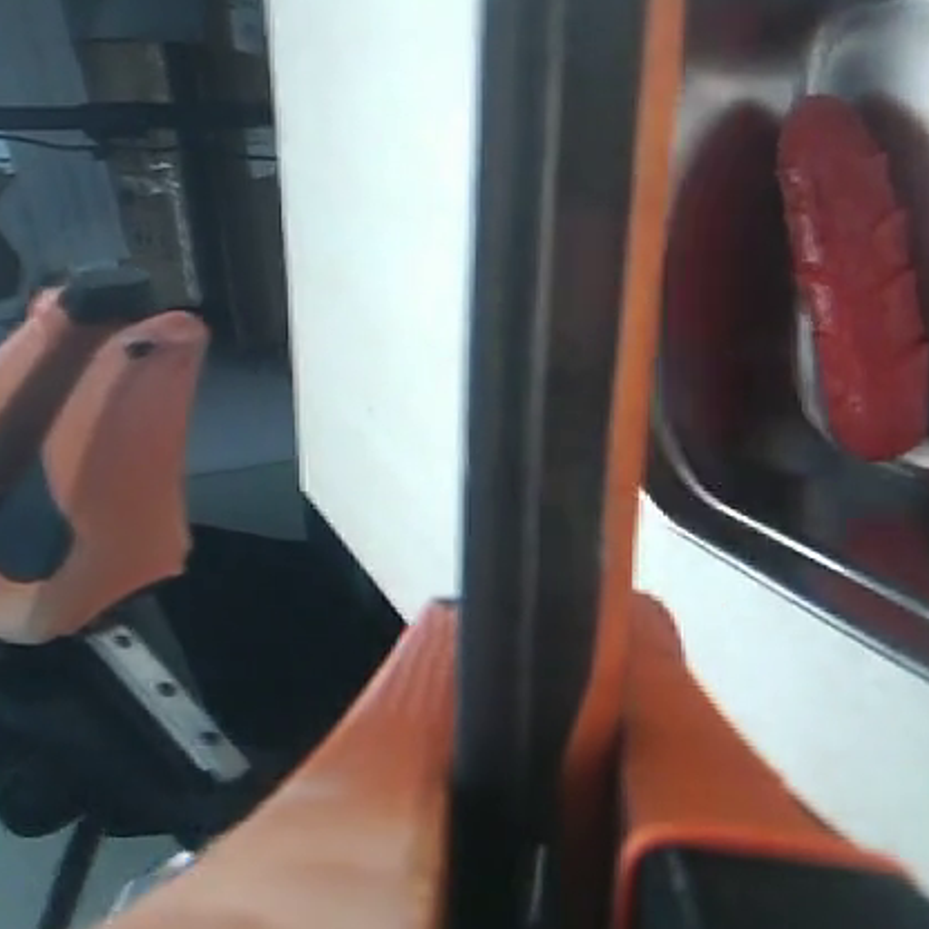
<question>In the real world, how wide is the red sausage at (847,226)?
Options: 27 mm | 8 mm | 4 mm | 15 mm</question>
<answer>27 mm</answer>
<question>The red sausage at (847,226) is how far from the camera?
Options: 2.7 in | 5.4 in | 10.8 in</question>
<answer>10.8 in</answer>
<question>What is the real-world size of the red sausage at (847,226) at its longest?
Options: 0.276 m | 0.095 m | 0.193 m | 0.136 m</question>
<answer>0.095 m</answer>
